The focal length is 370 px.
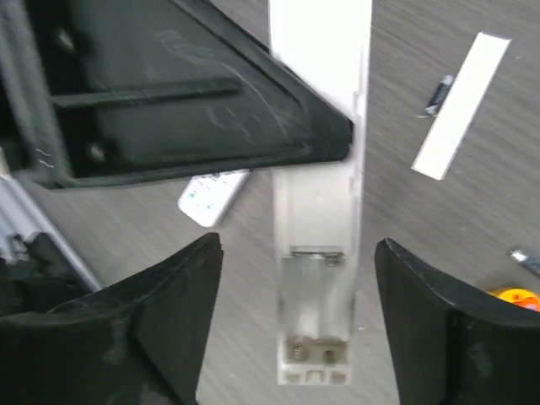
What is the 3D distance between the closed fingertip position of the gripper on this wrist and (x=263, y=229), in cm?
23.9

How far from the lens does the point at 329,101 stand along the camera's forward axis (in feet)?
0.352

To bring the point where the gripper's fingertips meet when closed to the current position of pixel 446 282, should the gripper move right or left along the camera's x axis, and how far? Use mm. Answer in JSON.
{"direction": "right", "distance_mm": 35}

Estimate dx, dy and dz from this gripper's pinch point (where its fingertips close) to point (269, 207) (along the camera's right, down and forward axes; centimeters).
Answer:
(-1.1, -1.2, 24.0)

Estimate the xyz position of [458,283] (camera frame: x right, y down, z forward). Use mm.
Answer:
(50, 21, 92)

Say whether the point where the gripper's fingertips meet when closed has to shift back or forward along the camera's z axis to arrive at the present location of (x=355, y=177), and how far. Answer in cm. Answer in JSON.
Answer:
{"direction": "back", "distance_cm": 3.3}

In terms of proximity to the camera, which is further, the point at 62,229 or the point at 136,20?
the point at 62,229

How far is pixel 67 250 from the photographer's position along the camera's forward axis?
1.575 ft

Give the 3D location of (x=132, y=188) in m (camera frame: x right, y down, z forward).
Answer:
(-0.165, -0.017, 0.461)

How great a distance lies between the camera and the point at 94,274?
0.461m

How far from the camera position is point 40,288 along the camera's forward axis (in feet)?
1.362

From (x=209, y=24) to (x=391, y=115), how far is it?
29.6cm

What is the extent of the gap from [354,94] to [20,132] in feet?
0.299

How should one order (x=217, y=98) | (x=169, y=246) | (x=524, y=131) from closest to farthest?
1. (x=217, y=98)
2. (x=524, y=131)
3. (x=169, y=246)

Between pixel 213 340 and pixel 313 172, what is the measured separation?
1.052 feet

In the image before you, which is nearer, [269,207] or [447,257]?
[447,257]

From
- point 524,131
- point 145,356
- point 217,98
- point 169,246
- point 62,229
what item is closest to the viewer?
point 145,356

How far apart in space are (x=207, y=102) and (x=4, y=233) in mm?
545

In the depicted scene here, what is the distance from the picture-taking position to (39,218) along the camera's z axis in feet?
1.670

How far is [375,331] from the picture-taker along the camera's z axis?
328 millimetres

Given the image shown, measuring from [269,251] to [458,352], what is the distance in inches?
12.40

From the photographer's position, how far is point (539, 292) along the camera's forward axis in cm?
28.3

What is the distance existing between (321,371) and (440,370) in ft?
0.231

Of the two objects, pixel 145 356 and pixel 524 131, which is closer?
pixel 145 356

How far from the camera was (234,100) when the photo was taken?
105 mm

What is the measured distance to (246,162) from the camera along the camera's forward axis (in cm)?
10.8

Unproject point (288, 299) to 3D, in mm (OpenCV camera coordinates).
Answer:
(7, 35, 131)
